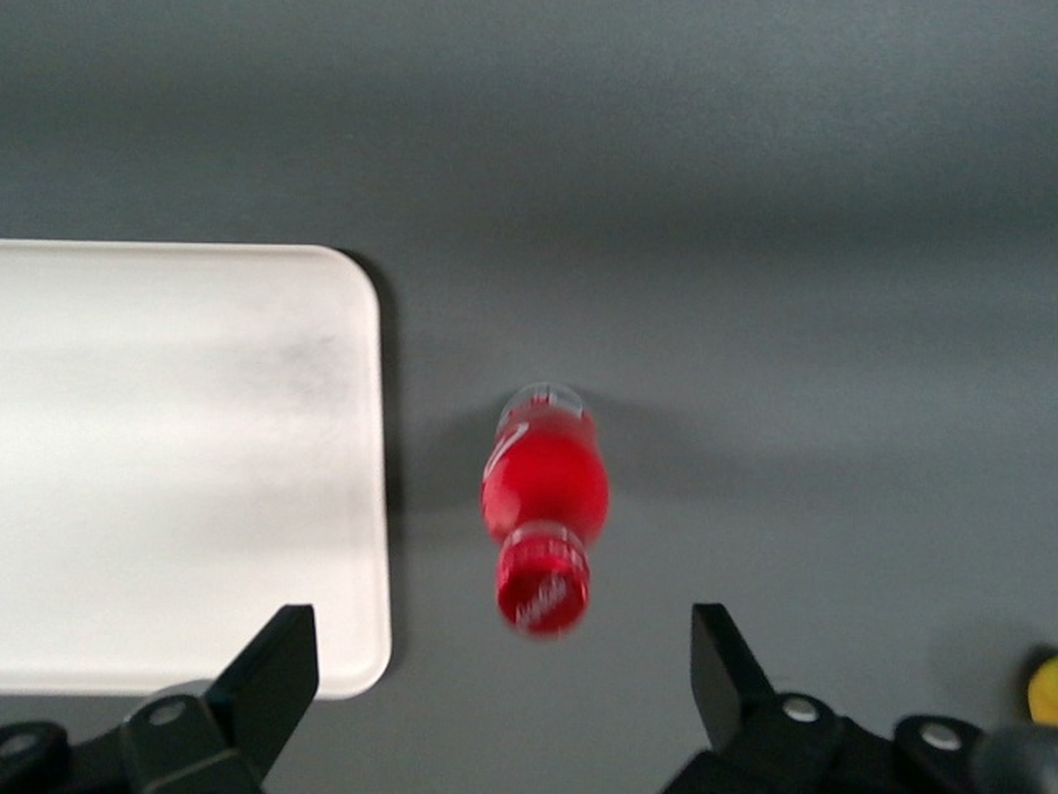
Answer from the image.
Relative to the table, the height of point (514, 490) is 5.1 in.
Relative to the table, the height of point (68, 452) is 0.0 in.
